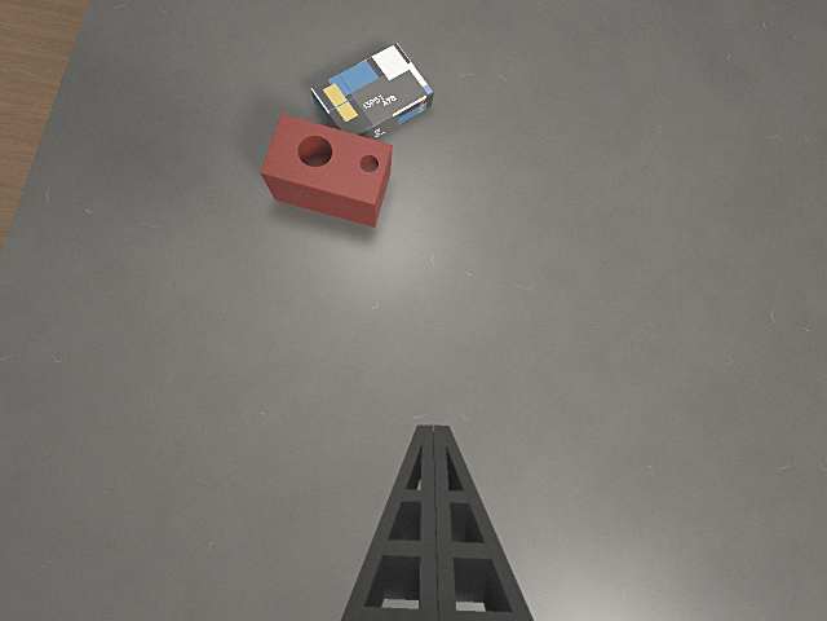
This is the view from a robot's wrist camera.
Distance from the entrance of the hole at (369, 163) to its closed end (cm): 0.8cm
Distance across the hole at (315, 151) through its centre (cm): 2.2cm
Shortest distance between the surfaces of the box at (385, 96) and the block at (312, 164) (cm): 0.8cm
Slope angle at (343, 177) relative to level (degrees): 0 deg
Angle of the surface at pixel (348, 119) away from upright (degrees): 90 deg
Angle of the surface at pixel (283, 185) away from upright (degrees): 1 deg
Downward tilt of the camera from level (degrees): 79 deg
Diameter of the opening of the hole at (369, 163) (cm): 1.2cm
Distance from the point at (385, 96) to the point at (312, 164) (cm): 7.8cm
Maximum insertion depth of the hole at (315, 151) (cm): 2.1cm
